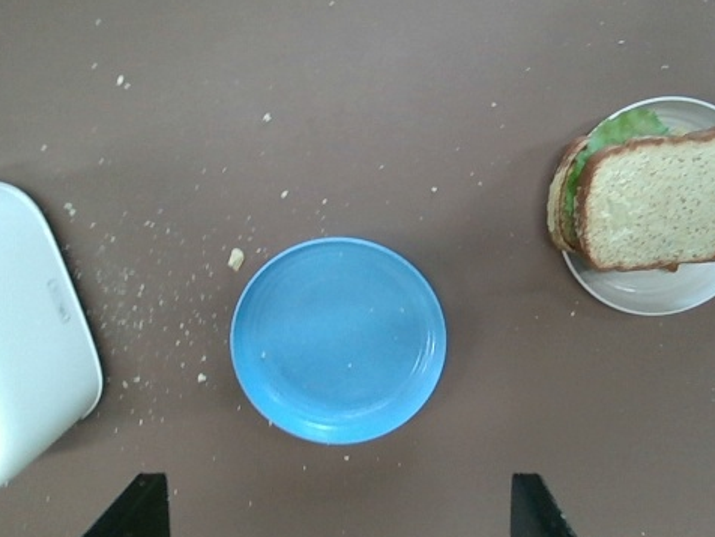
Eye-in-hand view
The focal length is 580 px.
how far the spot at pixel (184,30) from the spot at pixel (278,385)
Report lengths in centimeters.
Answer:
approximately 33.1 centimetres
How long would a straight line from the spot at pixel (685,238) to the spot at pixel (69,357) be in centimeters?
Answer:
approximately 52.9 centimetres
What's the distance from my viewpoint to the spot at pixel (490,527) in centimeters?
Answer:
approximately 60.0 centimetres
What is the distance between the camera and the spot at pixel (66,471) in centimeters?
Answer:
approximately 58.5 centimetres
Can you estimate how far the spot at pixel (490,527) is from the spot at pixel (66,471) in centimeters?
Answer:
approximately 43.2 centimetres
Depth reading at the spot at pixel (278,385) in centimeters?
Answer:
approximately 56.0 centimetres
